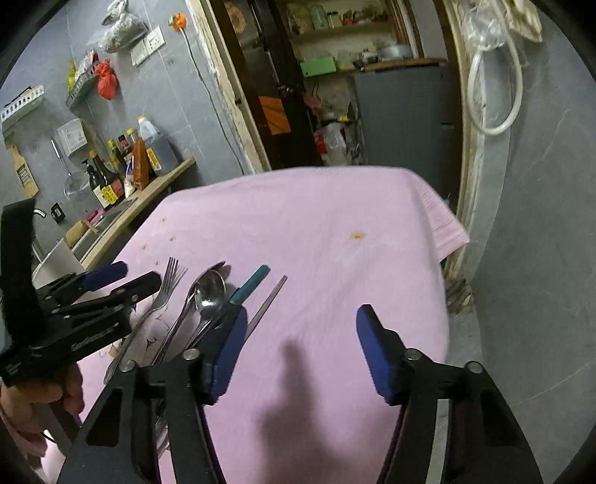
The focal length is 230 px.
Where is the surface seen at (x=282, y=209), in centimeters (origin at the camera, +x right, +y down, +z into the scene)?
(-2.1, -5.2, 27.9)

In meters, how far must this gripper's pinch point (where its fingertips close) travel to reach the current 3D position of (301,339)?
0.04

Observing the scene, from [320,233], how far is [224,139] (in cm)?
62.4

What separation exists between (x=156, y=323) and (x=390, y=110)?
3.356 ft

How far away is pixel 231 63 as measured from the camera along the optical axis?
510 mm

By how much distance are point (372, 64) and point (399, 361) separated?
1.13 metres

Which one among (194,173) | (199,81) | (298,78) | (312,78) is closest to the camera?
(199,81)

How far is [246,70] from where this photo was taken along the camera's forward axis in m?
0.58

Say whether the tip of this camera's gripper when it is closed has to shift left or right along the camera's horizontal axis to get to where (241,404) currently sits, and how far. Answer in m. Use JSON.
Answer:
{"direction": "left", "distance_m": 0.041}

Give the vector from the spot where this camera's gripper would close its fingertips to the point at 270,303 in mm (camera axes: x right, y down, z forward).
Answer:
(-26, 7, 58)

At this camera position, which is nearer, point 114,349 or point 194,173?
point 114,349

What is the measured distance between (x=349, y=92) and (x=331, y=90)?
0.480 feet

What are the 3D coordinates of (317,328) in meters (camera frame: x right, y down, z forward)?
(0.013, 0.056, 0.159)

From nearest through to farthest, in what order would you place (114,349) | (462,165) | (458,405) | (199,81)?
1. (458,405)
2. (114,349)
3. (199,81)
4. (462,165)

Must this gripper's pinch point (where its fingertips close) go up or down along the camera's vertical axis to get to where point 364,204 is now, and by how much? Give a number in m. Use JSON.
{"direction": "up", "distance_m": 0.090}

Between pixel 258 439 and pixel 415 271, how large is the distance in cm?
17.0

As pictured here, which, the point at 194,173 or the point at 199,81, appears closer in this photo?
the point at 199,81

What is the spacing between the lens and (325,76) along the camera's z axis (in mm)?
1427

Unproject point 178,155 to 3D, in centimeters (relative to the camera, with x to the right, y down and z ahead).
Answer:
(-46.5, -36.8, 73.4)

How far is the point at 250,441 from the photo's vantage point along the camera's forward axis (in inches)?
4.20

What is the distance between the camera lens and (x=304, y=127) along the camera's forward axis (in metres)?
1.31

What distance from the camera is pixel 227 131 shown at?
645mm

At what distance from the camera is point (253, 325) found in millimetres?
175

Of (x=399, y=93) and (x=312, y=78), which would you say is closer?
(x=399, y=93)

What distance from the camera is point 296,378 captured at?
13.5cm

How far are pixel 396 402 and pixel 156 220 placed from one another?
43.9 centimetres

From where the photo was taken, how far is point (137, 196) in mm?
631
